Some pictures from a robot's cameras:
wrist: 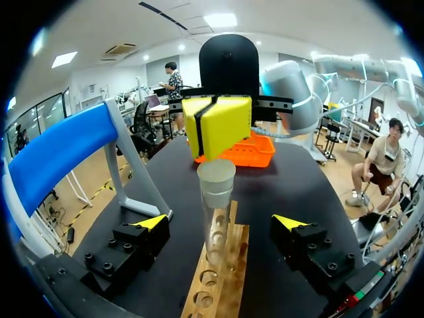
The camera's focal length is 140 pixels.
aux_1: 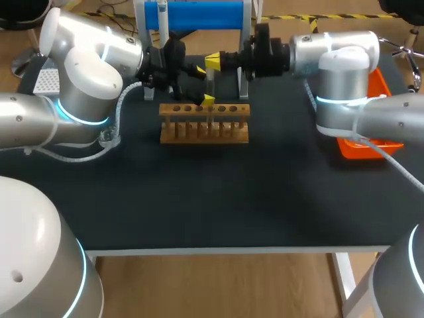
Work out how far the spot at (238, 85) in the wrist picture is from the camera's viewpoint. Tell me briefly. The camera is 13.3 centimetres from the spot at (238, 85) in the wrist picture.
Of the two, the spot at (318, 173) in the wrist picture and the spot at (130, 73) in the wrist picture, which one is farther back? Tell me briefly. The spot at (130, 73) in the wrist picture, by depth.
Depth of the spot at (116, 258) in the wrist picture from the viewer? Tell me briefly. The spot at (116, 258) in the wrist picture sits about 3.9 centimetres away.
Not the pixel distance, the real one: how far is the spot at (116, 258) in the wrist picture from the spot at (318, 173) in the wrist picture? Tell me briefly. Close to 57.6 centimetres.
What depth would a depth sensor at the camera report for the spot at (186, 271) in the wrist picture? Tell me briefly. That's 19.2 centimetres.
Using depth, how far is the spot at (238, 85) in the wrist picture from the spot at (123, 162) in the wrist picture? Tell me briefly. They're about 253.8 centimetres apart.
